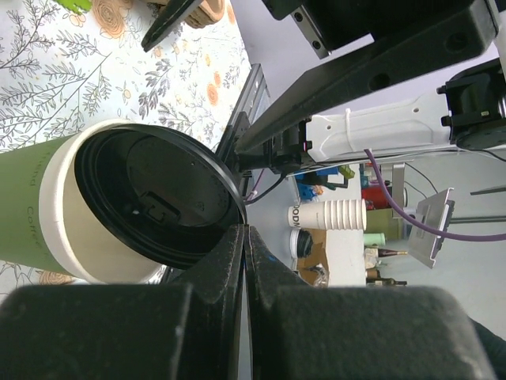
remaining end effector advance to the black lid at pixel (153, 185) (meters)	0.026
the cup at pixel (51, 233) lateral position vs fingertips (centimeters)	left 7.8
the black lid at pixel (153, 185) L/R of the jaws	left
